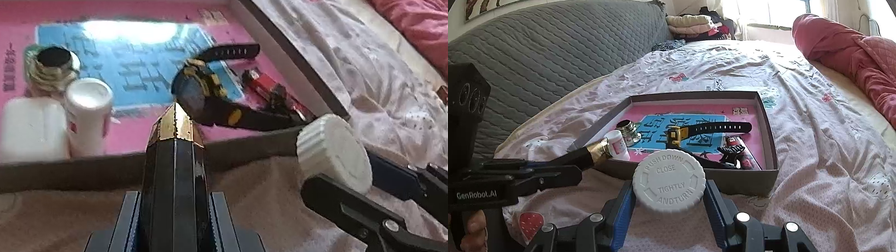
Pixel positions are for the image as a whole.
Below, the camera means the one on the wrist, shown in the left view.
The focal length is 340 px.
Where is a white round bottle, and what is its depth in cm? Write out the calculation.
Pixel: (87, 116)
Edge pixels: (66, 119), (111, 115)
Size in the image = √((111 - 66)² + (119 - 115)²) = 45 px
True size ≈ 2.5 cm
Depth = focal length · true size / size in the image = 340 · 2.5 / 45 = 18.9 cm
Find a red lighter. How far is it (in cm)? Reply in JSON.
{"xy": [266, 89], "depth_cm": 28.8}
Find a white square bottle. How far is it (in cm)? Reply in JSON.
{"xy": [32, 130], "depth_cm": 18.5}
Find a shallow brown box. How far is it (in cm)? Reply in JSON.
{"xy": [95, 169], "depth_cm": 17.9}
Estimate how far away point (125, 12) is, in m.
0.335
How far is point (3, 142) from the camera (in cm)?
17.6
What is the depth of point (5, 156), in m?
0.171
